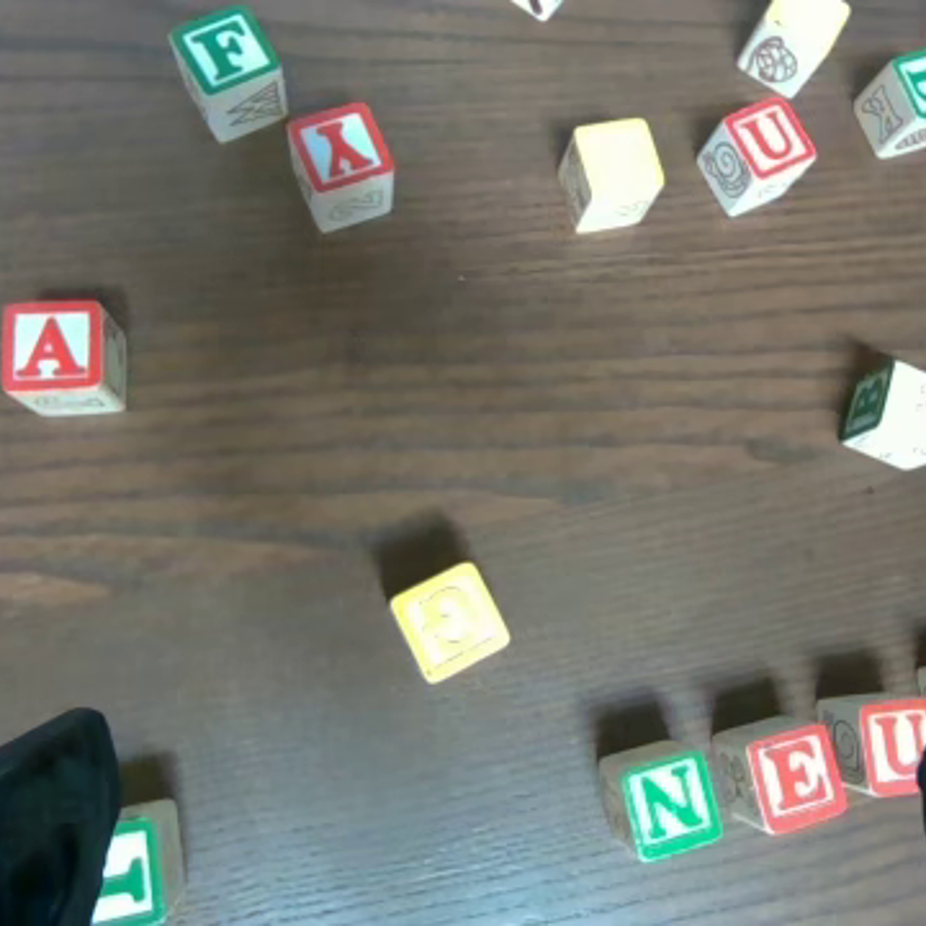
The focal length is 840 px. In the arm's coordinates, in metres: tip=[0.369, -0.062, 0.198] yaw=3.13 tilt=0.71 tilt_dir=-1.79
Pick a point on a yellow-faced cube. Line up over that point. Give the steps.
Yellow-faced cube: pixel (451, 626)
Going straight down, the gripper lands at: (403, 696)
Offset right in the image ≈ 0.013 m
Offset up in the image ≈ 0.023 m
Image right, in the arm's axes = (cos(yaw), sin(yaw)) = (cos(3.13), sin(3.13)) = (-1.000, 0.012)
Image up, in the arm's axes = (-sin(yaw), cos(yaw)) = (-0.012, -1.000)
Move = offset right × image right + offset up × image up = 0.013 × (-1.000, 0.012) + 0.023 × (-0.012, -1.000) = (-0.013, -0.023) m
New position = tip + move = (0.369, -0.062) + (-0.013, -0.023) = (0.356, -0.085) m
Length of the move = √((-0.013)² + (-0.023)²) = 0.026 m
Lined up before moving (within 0.02 m)? 0.026 ≥ 0.02, so no
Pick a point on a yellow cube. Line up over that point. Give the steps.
Yellow cube: pixel (613, 178)
Going straight down, the gripper lands at: (403, 696)
Offset right in the image ≈ 0.068 m
Offset up in the image ≈ 0.189 m
Image right, in the arm's axes = (cos(yaw), sin(yaw)) = (cos(3.13), sin(3.13)) = (-1.000, 0.012)
Image up, in the arm's axes = (-sin(yaw), cos(yaw)) = (-0.012, -1.000)
Move = offset right × image right + offset up × image up = 0.068 × (-1.000, 0.012) + 0.189 × (-0.012, -1.000) = (-0.070, -0.188) m
New position = tip + move = (0.369, -0.062) + (-0.070, -0.188) = (0.299, -0.250) m
Length of the move = √((-0.070)² + (-0.188)²) = 0.201 m
Lined up before moving (within 0.02 m)? 0.201 ≥ 0.02, so no
